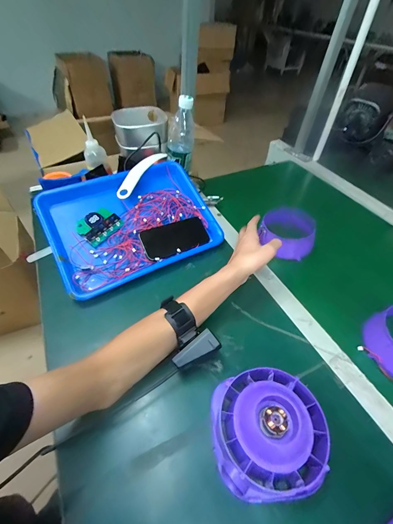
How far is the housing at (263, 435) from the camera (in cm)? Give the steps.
Endpoints: (268, 367), (268, 503)
Actual span ≈ 17.0 cm
Span in pixels = 503 - 367 = 136 px
Focal length ≈ 250 px
Depth = focal length * actual span / span in pixels = 250 * 17.0 / 136 = 31.2 cm
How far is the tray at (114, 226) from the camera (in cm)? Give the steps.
Endpoints: (52, 253), (200, 194)
Actual span ≈ 34.4 cm
Span in pixels = sqrt((200 - 52)^2 + (253 - 194)^2) = 159 px
Depth = focal length * actual span / span in pixels = 250 * 34.4 / 159 = 54.1 cm
